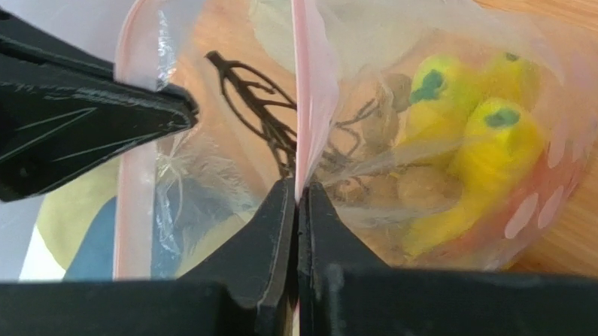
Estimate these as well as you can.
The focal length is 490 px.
Operator: Checking: how far is the spot at pixel (40, 236) from my camera right now?
a: 5.3 inches
b: 23.2 inches
c: 2.6 inches
d: 11.1 inches
Robot: b
Operator: From where the camera stands, is the spot at pixel (92, 45) or the spot at pixel (560, 184) closer?
a: the spot at pixel (92, 45)
b: the spot at pixel (560, 184)
Robot: b
Operator: Tell me the distance between the camera and the spot at pixel (192, 246).
a: 2.5 inches
b: 14.8 inches
c: 4.6 inches
d: 8.2 inches
Robot: d
